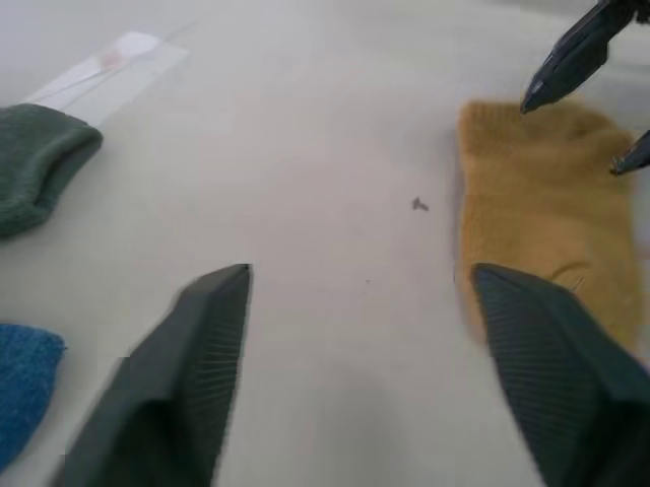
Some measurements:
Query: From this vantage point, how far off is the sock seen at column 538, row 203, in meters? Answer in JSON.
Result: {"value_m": 0.18}
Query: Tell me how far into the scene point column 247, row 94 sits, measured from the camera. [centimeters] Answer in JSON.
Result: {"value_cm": 24}
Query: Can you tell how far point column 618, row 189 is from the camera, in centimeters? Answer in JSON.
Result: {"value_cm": 19}
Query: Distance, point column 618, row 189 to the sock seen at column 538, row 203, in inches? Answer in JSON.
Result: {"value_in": 2}
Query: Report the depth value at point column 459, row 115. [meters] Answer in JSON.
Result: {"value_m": 0.22}
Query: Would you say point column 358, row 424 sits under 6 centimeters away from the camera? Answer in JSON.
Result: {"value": false}
